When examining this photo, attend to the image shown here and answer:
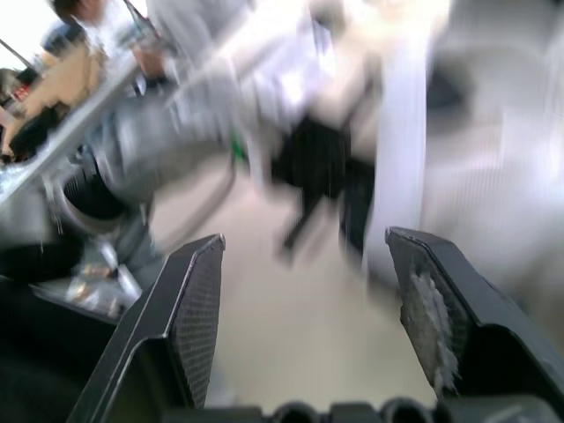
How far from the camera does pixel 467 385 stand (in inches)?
2.54

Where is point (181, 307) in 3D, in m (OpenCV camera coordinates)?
(-0.020, 0.018, 0.066)

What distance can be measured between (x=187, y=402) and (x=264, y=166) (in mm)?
120

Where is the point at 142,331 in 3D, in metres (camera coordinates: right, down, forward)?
(-0.025, 0.021, 0.061)

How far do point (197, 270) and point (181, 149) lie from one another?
170mm

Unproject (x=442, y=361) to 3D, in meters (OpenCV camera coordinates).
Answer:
(0.032, 0.030, 0.069)

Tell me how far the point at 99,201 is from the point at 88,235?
40mm

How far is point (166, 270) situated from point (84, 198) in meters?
0.23

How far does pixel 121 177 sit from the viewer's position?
0.25 meters

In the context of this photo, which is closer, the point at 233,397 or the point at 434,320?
the point at 434,320

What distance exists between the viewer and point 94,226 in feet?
0.91

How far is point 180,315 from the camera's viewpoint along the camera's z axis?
0.211 feet

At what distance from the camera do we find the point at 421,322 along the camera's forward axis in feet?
0.25

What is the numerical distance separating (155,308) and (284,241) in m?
0.15

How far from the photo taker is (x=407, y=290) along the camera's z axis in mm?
87

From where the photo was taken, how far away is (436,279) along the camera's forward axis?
71 millimetres

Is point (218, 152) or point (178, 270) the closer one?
point (178, 270)

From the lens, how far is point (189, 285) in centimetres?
7.0

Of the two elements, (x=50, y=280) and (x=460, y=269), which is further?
(x=50, y=280)

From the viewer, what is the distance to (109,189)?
0.26 meters

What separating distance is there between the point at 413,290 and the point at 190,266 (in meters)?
0.05
